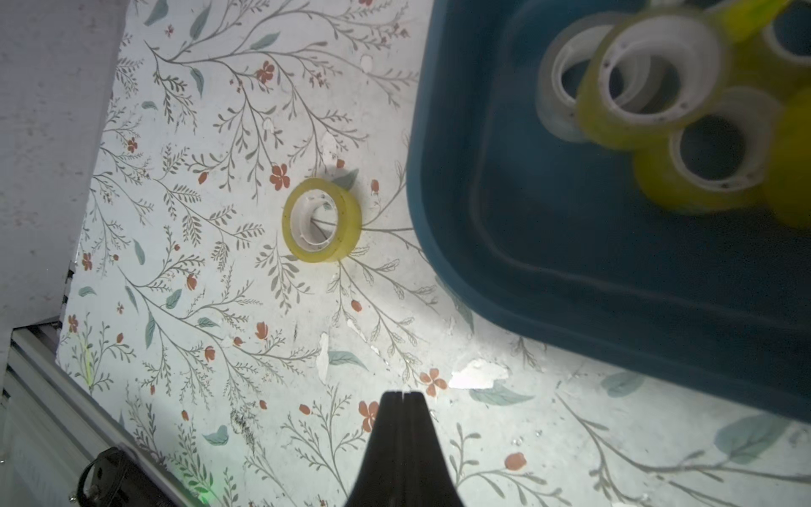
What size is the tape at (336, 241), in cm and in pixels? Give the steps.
Actual size ≈ 5.1 cm
Edge pixels: (281, 220), (360, 220)
Size in the image = 360 - 281 = 79 px
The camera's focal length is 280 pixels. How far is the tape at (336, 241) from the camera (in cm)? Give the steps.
Depth = focal length · actual size / size in the image = 280 · 5.1 / 79 = 18.1 cm
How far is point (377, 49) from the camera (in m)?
0.185
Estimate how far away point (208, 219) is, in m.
0.231
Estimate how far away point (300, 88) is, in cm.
20.3
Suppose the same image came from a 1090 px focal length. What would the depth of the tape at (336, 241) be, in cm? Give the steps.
Depth = focal length · actual size / size in the image = 1090 · 5.1 / 79 = 70.4 cm
